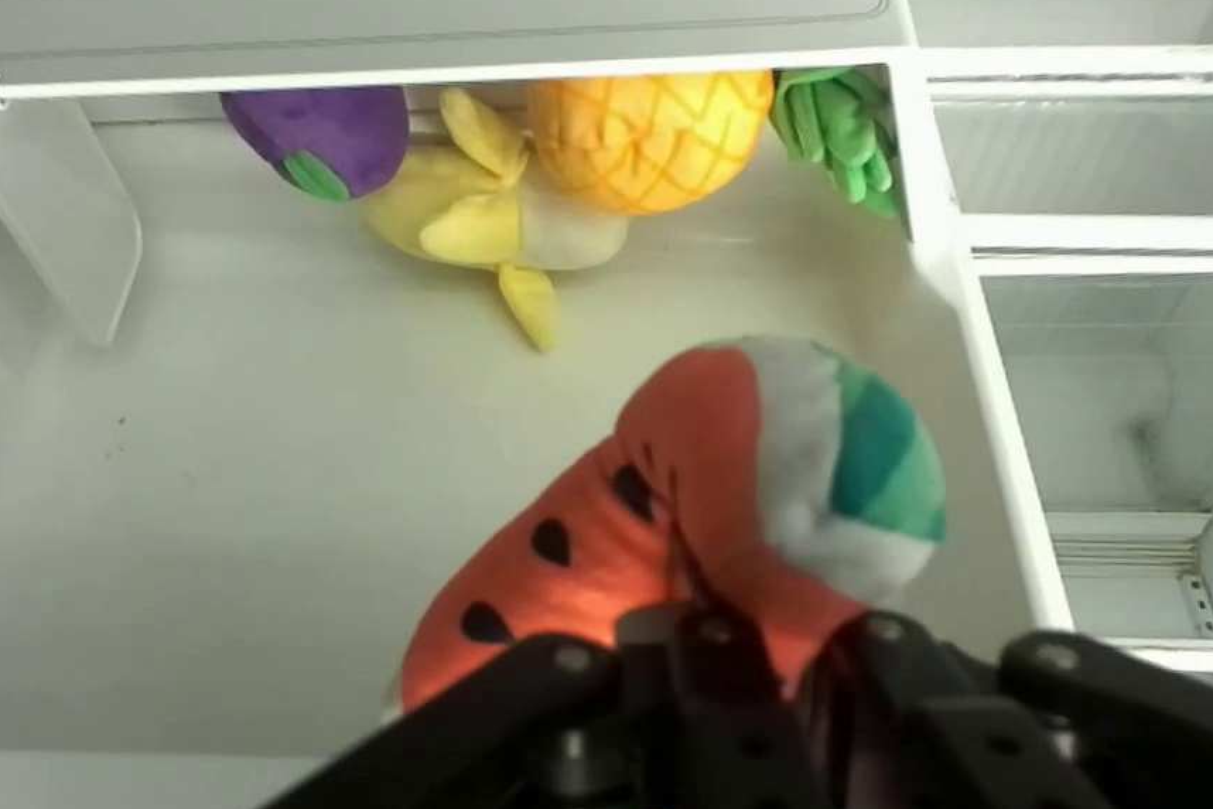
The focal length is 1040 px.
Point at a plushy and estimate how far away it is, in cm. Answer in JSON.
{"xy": [761, 473], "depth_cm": 14.2}
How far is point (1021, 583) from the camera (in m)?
0.340
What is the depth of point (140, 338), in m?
0.519
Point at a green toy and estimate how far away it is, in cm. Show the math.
Pixel: (830, 102)
Endpoints: (787, 147), (894, 139)
Size in the image = sqrt((894 - 787)^2 + (147 - 139)^2) = 107 px
Actual size: about 4.2 cm
Depth = focal length * actual size / size in the image = 1040 * 4.2 / 107 = 40.8 cm
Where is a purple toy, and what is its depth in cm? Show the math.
Pixel: (328, 133)
Endpoints: (252, 147), (408, 141)
Size in the image = sqrt((408 - 252)^2 + (147 - 141)^2) = 156 px
Actual size: about 6.5 cm
Depth = focal length * actual size / size in the image = 1040 * 6.5 / 156 = 43.3 cm
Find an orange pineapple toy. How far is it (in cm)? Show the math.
Pixel: (642, 137)
Endpoints: (535, 150), (757, 140)
Size in the image = sqrt((757 - 535)^2 + (150 - 140)^2) = 222 px
Actual size: about 8.8 cm
Depth = focal length * actual size / size in the image = 1040 * 8.8 / 222 = 41.2 cm
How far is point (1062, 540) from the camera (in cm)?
111.6
